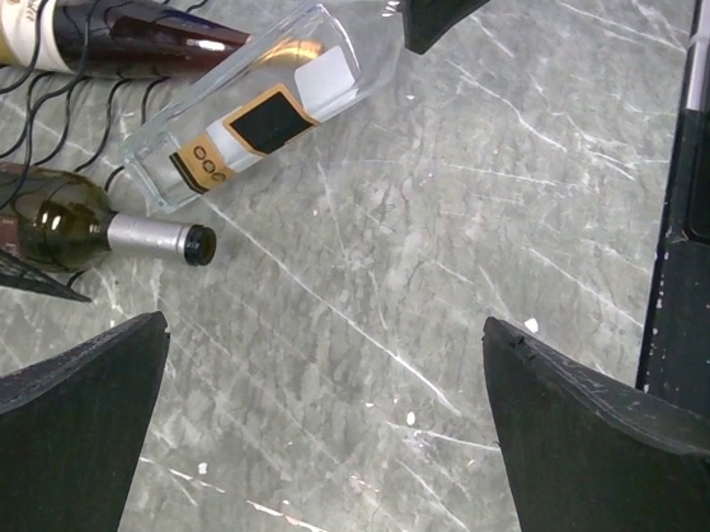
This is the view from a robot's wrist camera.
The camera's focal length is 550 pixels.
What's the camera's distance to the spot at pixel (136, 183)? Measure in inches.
17.6 in
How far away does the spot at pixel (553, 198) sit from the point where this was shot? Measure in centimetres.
42.2 cm
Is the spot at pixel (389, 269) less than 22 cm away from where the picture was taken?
No
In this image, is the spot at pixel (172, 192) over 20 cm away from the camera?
Yes
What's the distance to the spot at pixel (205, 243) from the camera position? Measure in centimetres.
37.1 cm
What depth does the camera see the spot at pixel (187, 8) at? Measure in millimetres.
534 mm
